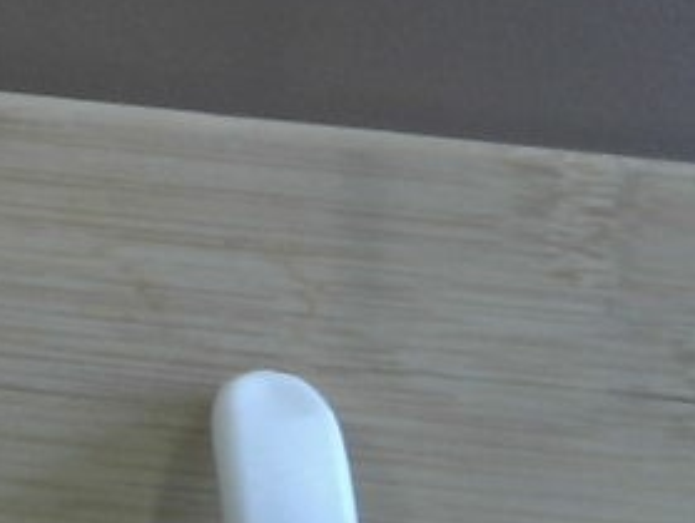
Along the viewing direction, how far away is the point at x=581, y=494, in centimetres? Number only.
17.1
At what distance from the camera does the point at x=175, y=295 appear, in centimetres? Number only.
16.5
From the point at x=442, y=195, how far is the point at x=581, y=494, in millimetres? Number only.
46
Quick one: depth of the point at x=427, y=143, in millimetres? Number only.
170
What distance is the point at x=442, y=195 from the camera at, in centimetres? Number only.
17.0
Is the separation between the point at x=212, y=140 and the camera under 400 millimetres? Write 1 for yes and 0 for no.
1
